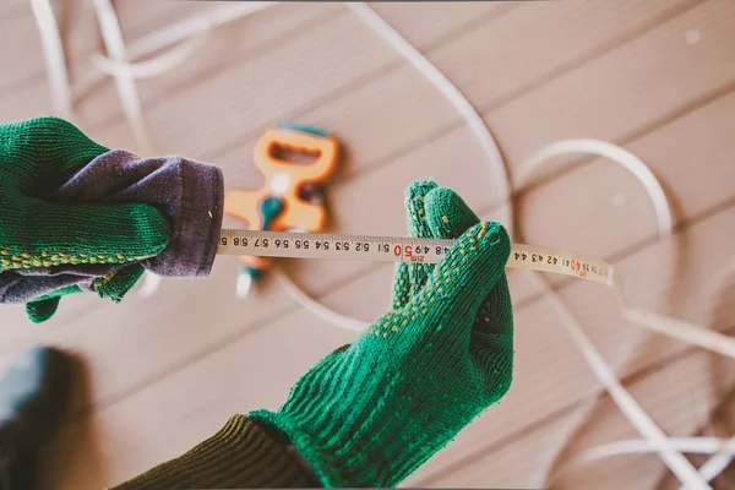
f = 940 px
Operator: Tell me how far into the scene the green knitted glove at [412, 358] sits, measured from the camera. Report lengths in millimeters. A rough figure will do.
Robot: 448 mm
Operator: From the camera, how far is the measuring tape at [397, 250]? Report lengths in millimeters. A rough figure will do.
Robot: 493 mm
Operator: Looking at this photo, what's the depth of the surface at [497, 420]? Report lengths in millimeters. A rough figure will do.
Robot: 609 mm
